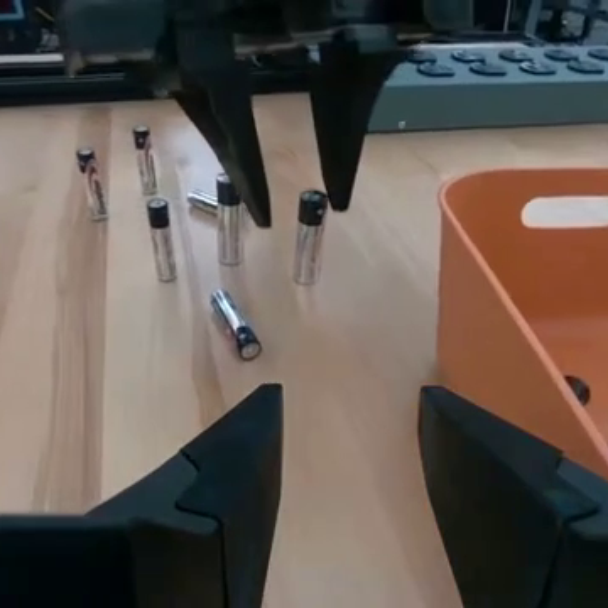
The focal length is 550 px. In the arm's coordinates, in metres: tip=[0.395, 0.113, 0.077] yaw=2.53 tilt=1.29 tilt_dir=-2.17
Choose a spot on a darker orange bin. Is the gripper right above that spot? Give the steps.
Darker orange bin: at (605, 338)
Spot straight below the gripper: (346, 605)
Error right in the image ≈ 0.129 m
Error up in the image ≈ 0.120 m
Image right, in the arm's axes = (cos(yaw), sin(yaw)) = (cos(2.53), sin(2.53)) = (-0.819, 0.574)
Image up, in the arm's axes = (-sin(yaw), cos(yaw)) = (-0.574, -0.819)
Move = error right × image right + error up × image up = 0.129 × (-0.819, 0.574) + 0.120 × (-0.574, -0.819) = (-0.175, -0.024) m
Goal = tip + move = (0.395, 0.113) + (-0.175, -0.024) = (0.220, 0.089) m
Length of the move = √((-0.175)² + (-0.024)²) = 0.177 m
Lined up (within 0.02 m)? 0.177 ≥ 0.02, so no
